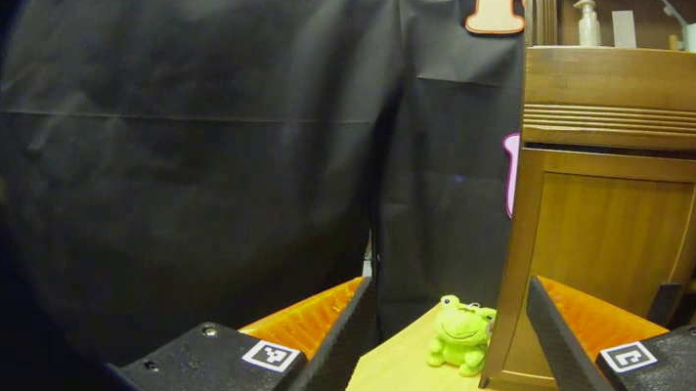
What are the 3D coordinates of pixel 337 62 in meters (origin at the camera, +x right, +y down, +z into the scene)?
(-0.040, -0.345, 0.674)

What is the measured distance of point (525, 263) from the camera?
0.38 m

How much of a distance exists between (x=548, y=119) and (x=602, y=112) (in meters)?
0.07

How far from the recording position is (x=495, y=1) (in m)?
0.68

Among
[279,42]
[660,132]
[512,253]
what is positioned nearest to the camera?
[660,132]

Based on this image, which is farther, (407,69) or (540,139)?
(407,69)

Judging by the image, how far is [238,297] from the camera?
2.072ft

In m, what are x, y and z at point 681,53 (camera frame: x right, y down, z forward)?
(0.390, -0.181, 0.172)

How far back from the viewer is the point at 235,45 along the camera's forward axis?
515 millimetres

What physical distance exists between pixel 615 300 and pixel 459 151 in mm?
613

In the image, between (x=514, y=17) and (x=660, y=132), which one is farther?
(x=514, y=17)

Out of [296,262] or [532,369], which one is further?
[296,262]

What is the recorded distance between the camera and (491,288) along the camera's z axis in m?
0.86

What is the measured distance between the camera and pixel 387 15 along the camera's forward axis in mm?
743

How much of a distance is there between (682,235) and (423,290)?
0.81 meters

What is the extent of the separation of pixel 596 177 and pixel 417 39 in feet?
2.35

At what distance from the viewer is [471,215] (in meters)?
0.84

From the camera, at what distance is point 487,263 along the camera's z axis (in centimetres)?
84.5

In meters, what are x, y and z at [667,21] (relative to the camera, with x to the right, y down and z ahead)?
(0.714, -0.440, 0.321)

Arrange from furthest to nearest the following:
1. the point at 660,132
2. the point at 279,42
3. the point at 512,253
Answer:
the point at 279,42 → the point at 512,253 → the point at 660,132

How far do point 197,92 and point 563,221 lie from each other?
2.054 ft

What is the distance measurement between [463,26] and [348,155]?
0.57 meters

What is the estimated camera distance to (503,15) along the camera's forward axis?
678 mm
